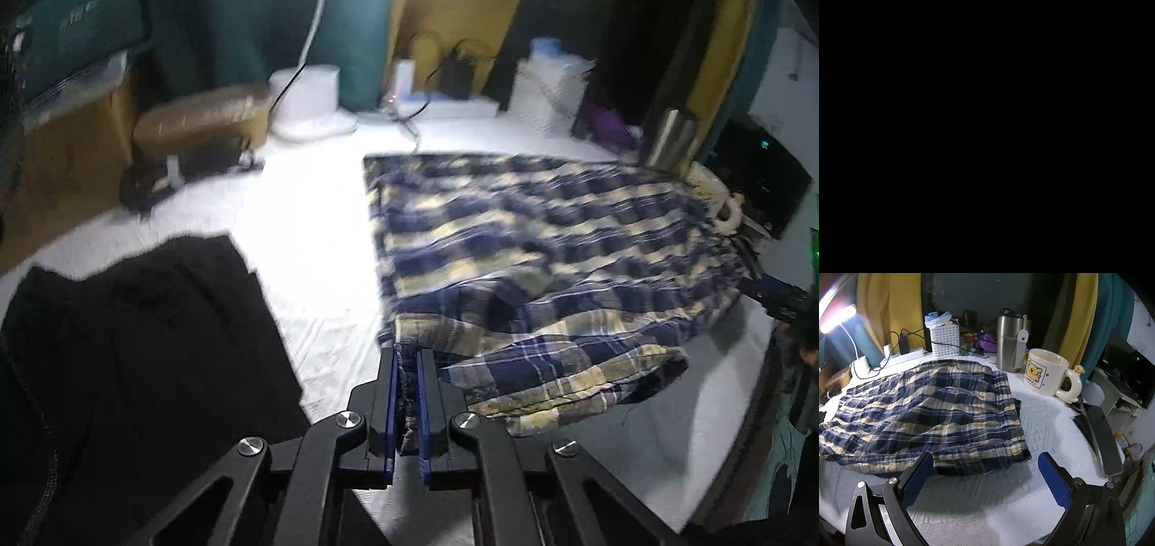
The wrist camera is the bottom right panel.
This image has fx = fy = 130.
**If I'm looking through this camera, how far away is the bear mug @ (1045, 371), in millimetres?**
The camera is 231 millimetres from the bear mug @ (1045, 371).

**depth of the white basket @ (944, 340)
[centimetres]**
35.1 centimetres, roughly.

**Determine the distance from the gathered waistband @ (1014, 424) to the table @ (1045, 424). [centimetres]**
Looks like 9.0 centimetres.

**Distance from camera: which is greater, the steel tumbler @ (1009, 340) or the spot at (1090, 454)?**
The steel tumbler @ (1009, 340) is the more distant one.

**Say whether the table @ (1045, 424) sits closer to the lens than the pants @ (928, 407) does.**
Nope.

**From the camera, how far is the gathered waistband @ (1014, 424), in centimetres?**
Looks like 15.4 centimetres.

